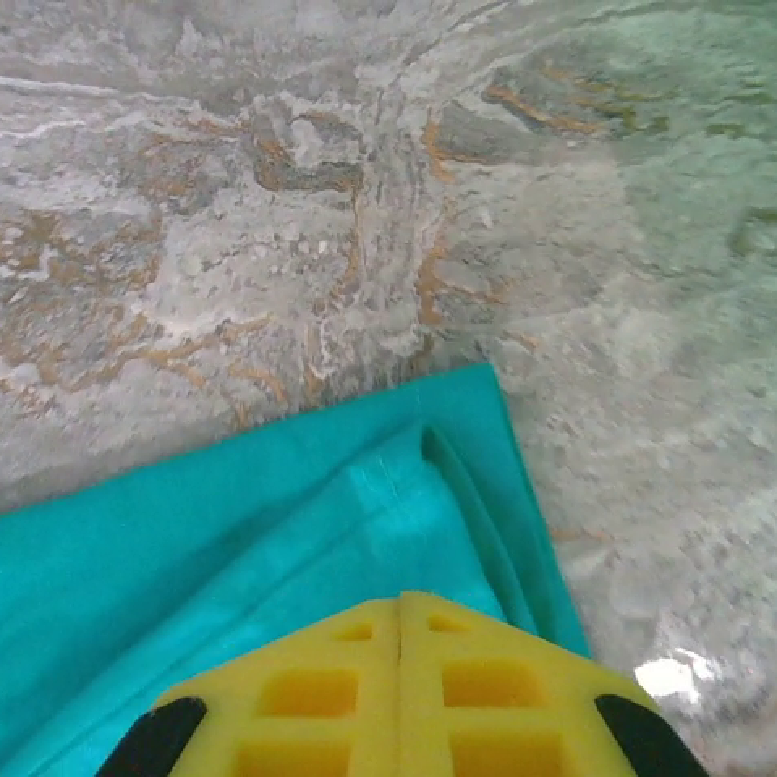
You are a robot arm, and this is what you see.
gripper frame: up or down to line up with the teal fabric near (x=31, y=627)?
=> down
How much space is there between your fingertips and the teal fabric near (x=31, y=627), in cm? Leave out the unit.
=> 11.5
